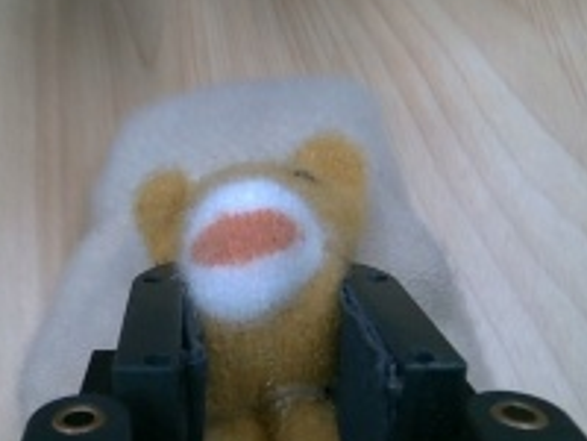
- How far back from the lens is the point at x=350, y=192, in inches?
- 3.9 inches
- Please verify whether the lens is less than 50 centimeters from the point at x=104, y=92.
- yes
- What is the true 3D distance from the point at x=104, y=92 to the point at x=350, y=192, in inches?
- 6.0 inches
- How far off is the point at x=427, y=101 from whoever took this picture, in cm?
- 22.1 centimeters
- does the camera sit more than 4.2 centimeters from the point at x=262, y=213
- yes
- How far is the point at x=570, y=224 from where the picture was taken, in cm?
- 19.6 centimeters
